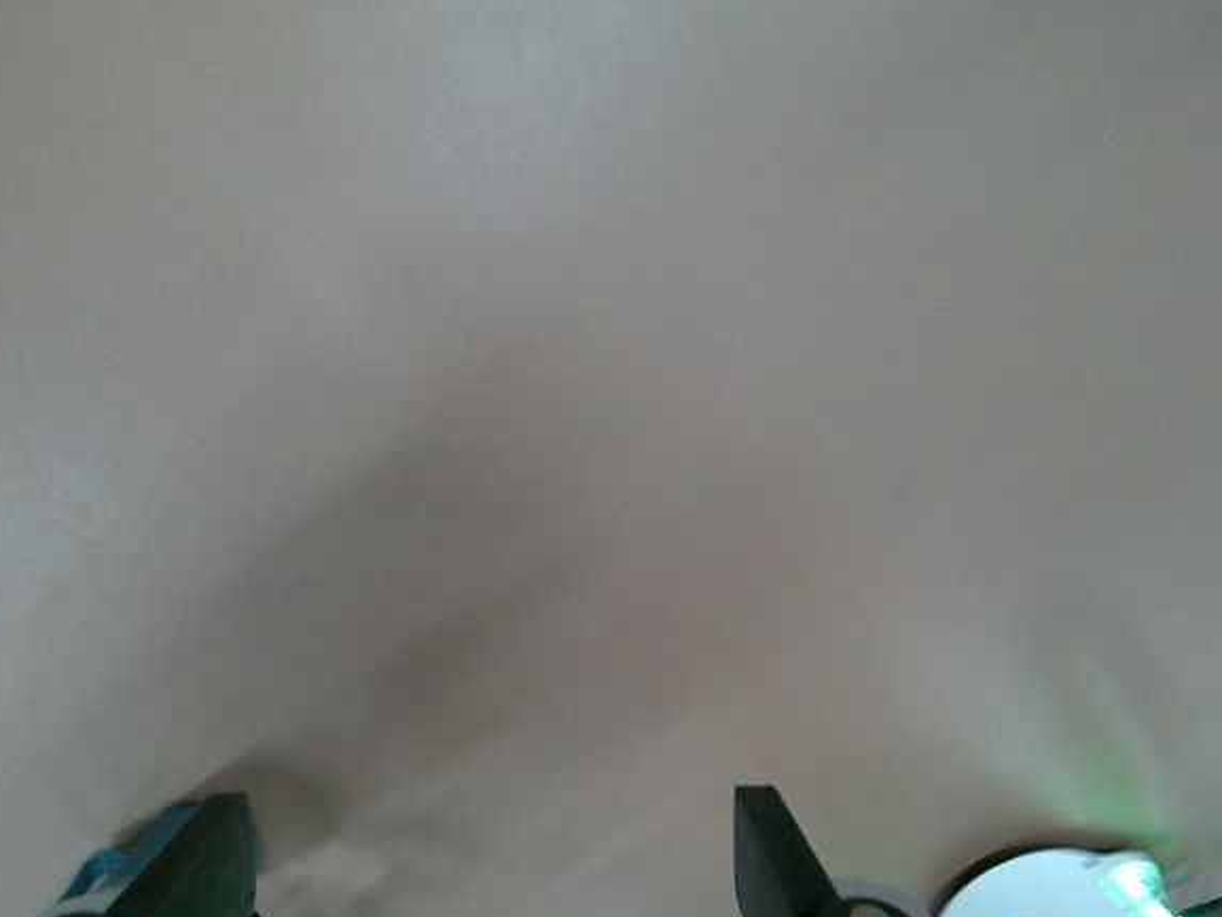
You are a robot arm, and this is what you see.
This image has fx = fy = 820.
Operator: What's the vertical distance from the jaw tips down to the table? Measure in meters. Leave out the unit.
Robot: 0.295
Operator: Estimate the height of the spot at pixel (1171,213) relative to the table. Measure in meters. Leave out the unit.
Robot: 0.000
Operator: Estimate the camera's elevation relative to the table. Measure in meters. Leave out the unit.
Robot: 0.427
